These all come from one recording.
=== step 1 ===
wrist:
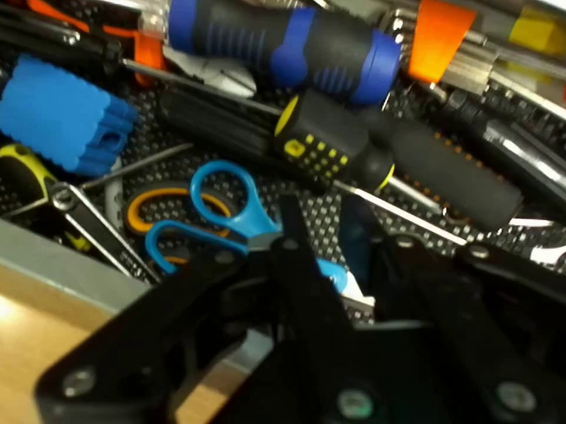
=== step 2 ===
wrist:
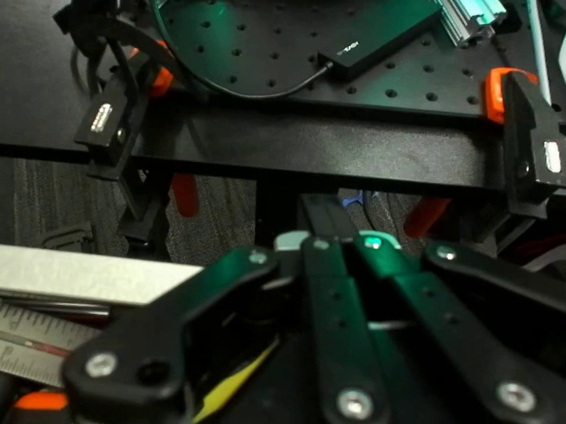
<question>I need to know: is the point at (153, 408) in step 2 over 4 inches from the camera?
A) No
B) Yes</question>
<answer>A</answer>
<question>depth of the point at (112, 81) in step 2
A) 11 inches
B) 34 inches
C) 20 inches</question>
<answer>A</answer>
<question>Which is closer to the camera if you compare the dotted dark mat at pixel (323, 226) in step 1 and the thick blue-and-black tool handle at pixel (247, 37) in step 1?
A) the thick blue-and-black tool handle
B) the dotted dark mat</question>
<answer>A</answer>
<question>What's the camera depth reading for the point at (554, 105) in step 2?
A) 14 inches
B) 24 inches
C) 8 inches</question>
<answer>A</answer>
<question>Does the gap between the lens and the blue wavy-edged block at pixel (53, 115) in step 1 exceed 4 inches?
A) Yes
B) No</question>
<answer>A</answer>
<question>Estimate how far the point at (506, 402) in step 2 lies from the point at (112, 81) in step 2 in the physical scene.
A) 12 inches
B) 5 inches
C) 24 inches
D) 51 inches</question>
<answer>A</answer>
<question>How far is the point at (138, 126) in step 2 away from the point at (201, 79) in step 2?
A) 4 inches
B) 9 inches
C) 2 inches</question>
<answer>C</answer>
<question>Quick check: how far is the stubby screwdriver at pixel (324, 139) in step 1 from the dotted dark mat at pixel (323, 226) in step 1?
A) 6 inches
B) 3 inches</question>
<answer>B</answer>
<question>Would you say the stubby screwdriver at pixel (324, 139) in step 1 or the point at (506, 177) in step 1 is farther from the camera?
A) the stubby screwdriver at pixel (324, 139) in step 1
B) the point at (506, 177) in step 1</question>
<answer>B</answer>
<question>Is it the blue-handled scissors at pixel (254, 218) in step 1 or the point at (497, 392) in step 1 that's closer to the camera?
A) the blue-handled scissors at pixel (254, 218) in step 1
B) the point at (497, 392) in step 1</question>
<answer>B</answer>
